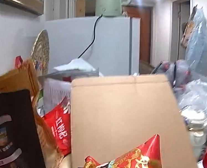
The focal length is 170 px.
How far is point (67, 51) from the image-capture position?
0.873m

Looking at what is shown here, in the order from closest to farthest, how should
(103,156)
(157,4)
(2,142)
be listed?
(2,142) → (103,156) → (157,4)

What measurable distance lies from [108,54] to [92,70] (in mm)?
455

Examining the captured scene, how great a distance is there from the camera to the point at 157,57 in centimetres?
354.1

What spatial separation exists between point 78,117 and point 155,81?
19.7cm

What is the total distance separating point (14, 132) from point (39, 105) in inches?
12.11

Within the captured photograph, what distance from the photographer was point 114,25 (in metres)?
0.867

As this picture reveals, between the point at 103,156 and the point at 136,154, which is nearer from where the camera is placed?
the point at 136,154

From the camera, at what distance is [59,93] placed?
0.441m

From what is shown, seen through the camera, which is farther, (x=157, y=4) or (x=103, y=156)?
(x=157, y=4)

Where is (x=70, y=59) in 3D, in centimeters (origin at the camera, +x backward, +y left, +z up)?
(-88.3, 17.0, 13.6)

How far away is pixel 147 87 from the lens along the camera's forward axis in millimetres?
374

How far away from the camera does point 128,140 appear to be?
0.935ft

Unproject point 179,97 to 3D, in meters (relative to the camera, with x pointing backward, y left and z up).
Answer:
(-0.605, -0.287, -0.040)

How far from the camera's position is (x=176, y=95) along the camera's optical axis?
624 mm

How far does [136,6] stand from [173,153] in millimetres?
3895

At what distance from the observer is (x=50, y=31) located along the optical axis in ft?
2.778

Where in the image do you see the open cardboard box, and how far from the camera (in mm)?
(119, 117), 317 mm
